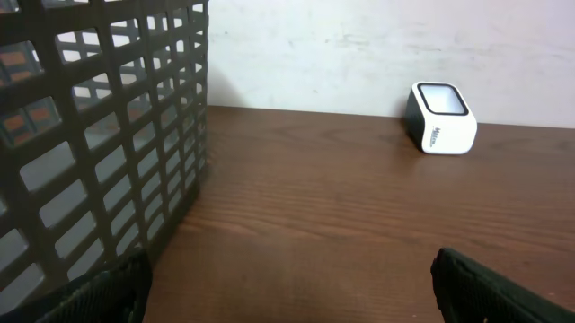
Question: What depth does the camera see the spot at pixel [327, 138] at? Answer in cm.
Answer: Looks like 52.1 centimeters.

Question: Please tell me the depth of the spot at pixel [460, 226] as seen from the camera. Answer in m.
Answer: The depth is 0.351 meters.

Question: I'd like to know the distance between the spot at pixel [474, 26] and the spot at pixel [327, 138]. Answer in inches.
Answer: Approximately 13.1 inches.

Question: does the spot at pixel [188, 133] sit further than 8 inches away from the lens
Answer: Yes.

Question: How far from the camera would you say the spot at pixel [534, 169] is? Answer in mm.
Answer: The spot at pixel [534, 169] sits about 469 millimeters away.

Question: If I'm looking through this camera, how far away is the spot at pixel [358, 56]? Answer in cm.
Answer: Estimated at 55.6 centimeters.

